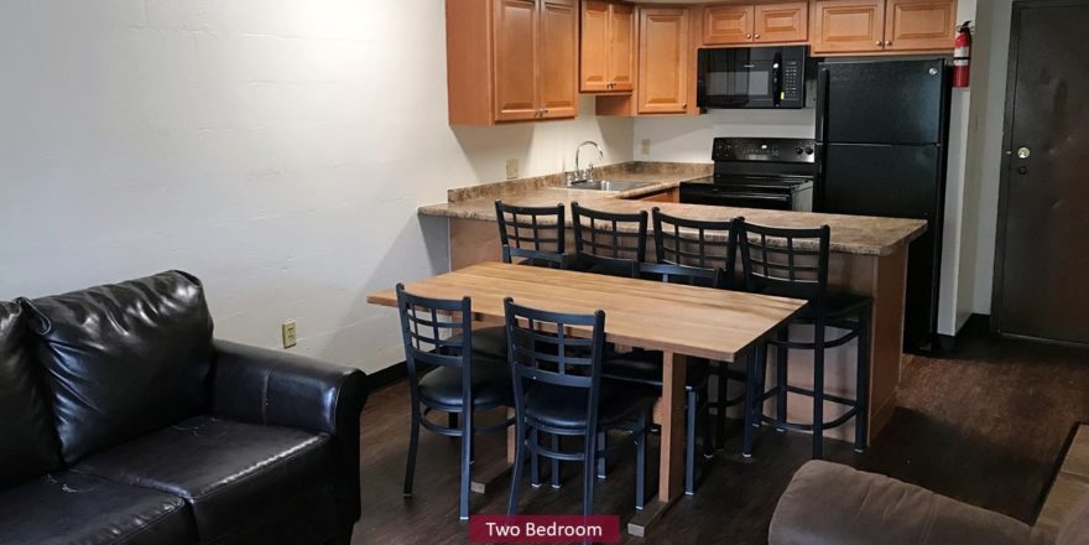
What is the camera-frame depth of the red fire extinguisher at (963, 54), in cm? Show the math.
Edge pixels: (964, 21), (960, 88)
Actual size parallel to the image plane ≈ 34.7 cm
Size in pixels = √((964 − 960)² + (88 − 21)²) = 67 px
Focal length ≈ 940 px
Distance from the camera = focal length × actual size / size in pixels = 940 × 34.7 / 67 = 486.8 cm
